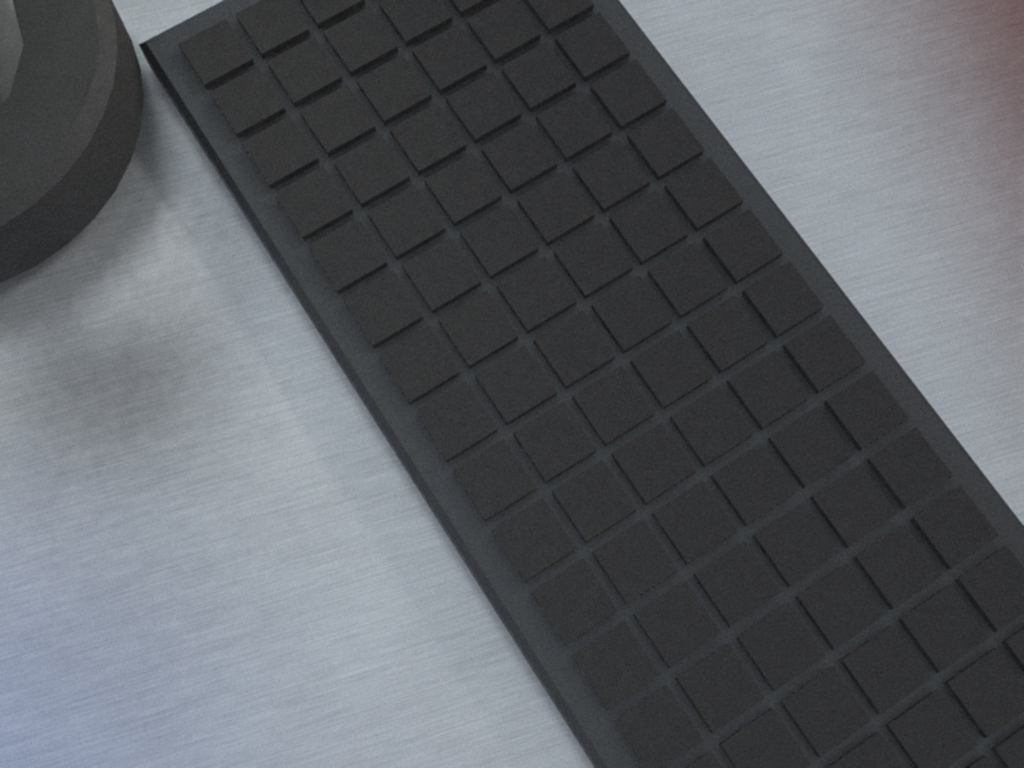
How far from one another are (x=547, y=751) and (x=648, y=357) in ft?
0.353

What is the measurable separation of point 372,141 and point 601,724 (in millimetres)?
173

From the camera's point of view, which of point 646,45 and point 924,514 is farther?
point 646,45

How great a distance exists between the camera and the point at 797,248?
0.349m

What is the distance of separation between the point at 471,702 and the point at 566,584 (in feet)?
0.135

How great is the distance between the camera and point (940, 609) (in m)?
0.317

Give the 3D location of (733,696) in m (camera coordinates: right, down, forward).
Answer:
(0.056, 0.078, 0.310)

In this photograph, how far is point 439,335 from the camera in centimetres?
34.0

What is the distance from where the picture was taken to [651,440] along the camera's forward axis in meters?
0.329

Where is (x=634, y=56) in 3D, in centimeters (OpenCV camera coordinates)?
(3.6, -9.7, 36.7)

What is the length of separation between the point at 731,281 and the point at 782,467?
0.055m

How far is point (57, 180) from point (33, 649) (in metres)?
0.125

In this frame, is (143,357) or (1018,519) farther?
(143,357)

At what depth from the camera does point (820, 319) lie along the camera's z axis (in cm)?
34.3

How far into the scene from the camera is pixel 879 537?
0.325 metres

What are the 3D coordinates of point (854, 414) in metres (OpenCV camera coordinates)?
(0.092, 0.008, 0.332)

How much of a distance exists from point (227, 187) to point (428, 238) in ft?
0.211

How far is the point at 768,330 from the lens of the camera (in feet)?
1.122

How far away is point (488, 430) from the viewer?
0.329 m

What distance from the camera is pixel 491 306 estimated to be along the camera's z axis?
34.0 centimetres
